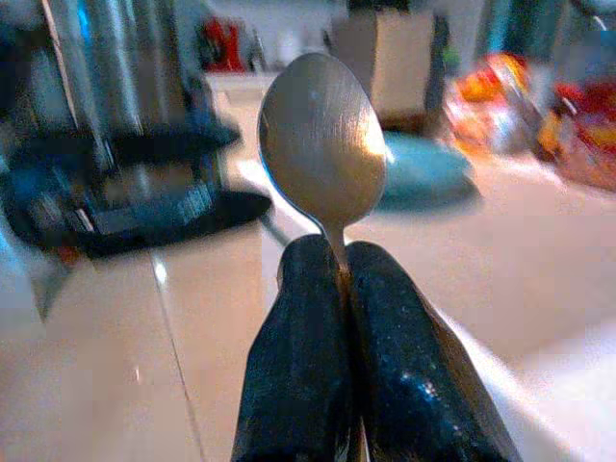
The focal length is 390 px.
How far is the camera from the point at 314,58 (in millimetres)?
121

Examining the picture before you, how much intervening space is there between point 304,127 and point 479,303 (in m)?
0.209

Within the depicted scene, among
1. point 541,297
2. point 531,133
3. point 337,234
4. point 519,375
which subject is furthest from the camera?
point 531,133

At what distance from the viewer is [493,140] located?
0.600m

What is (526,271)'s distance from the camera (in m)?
0.307

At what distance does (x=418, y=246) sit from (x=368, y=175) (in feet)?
0.796

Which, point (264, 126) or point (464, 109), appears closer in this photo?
point (264, 126)

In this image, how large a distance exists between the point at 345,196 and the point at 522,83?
2.071 feet

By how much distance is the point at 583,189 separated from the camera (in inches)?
19.24

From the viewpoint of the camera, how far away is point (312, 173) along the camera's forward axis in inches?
4.56

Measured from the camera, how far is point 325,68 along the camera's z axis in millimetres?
120

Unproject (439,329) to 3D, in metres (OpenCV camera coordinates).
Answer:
(0.021, 0.017, 0.063)

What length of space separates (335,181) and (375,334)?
0.207 ft

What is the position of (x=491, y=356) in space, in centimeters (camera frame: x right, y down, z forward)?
(10.4, 7.4, 22.1)

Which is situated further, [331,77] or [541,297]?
[541,297]

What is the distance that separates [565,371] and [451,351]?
0.199m

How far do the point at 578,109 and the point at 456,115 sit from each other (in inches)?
7.27

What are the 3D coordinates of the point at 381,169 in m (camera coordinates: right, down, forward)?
(0.023, -0.017, 0.121)

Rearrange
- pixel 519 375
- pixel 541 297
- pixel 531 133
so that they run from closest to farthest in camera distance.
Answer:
pixel 519 375, pixel 541 297, pixel 531 133

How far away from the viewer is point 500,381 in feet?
0.668

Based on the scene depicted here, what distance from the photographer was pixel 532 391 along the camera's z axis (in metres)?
0.197

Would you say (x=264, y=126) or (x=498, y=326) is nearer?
(x=264, y=126)

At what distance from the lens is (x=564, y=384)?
20.1 centimetres
